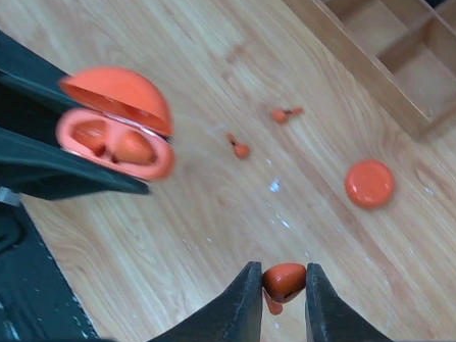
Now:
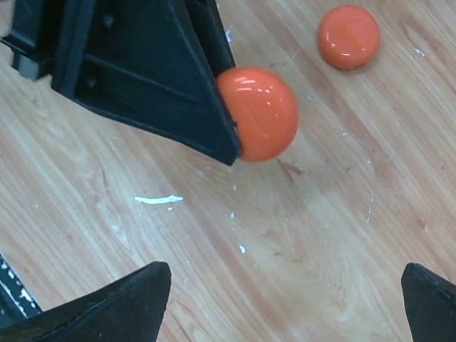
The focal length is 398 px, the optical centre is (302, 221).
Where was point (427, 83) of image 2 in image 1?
[435, 216]
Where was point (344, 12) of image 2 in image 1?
[365, 166]
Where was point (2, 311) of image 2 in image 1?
out of view
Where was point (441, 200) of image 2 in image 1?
[448, 314]
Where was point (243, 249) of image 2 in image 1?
out of view
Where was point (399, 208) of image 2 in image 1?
[412, 321]
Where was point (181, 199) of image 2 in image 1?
hidden
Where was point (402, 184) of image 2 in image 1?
[414, 300]
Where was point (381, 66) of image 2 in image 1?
[396, 204]
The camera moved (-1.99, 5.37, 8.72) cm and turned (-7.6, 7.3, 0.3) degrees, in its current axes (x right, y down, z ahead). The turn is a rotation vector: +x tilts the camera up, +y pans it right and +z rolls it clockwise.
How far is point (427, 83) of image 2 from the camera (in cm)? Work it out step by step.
Same point in image 1: (435, 216)
Lens distortion: small
Corrected for the turn = (435, 216) rotated by (7.6, -7.3, -0.3) degrees = (381, 163)
Shift in y = 163 - 83 = 80 px
Pixels from centre = 163 - 221 = -58 px
Depth = (focal length * move down - pixels from centre * move ahead) / shift = (398 * 5.37 - (-58) * 8.72) / 80 = (2137.26 - (-505.76)) / 80 = 2643.02 / 80 = 33.0 cm
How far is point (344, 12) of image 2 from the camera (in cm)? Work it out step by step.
Same point in image 1: (365, 166)
Lens distortion: small
Corrected for the turn = (365, 166) rotated by (7.6, -7.3, -0.3) degrees = (314, 112)
Shift in y = 112 - 12 = 100 px
Pixels from centre = 112 - 221 = -109 px
Depth = (focal length * move down - pixels from centre * move ahead) / shift = (398 * 5.37 - (-109) * 8.72) / 100 = (2137.26 - (-950.48)) / 100 = 3087.74 / 100 = 30.9 cm
